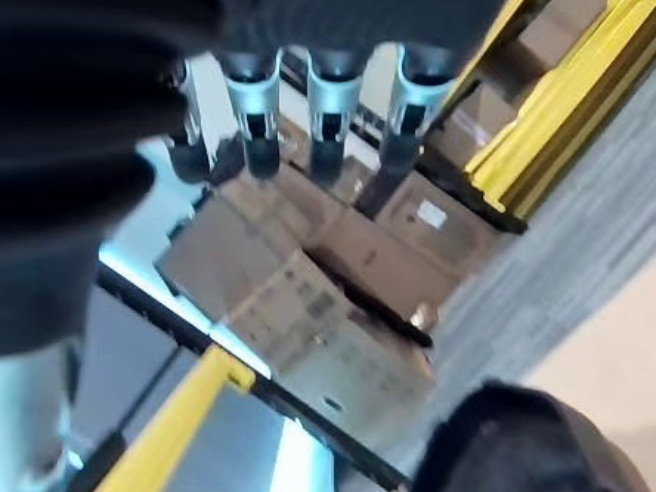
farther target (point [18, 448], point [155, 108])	point [18, 448]
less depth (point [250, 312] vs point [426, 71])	point [426, 71]
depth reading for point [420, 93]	15.7 centimetres
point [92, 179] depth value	8.0 centimetres
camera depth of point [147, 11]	6.2 centimetres
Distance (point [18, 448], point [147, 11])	13.5 centimetres
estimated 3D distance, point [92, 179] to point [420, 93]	11.2 centimetres
